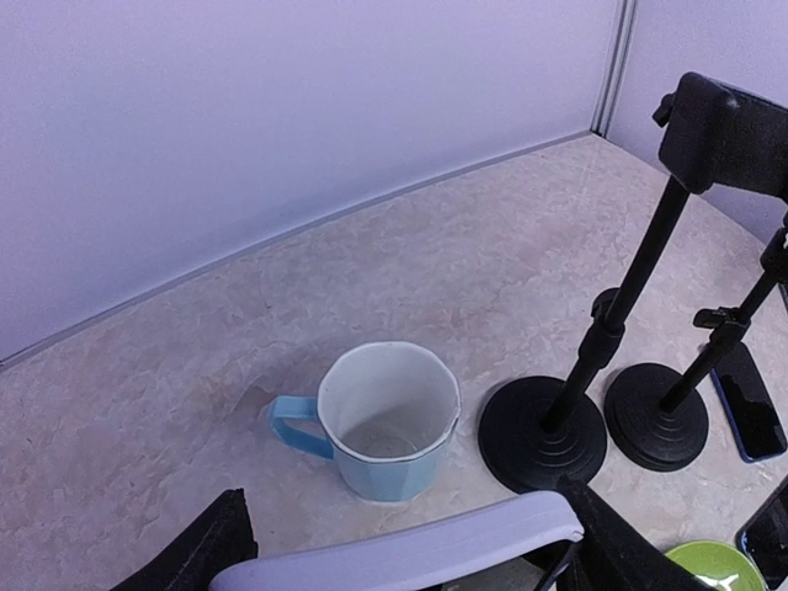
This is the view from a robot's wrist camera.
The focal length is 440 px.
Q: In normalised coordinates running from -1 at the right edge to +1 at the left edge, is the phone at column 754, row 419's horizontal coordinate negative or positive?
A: negative
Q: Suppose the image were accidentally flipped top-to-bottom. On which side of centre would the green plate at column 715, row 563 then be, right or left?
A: right
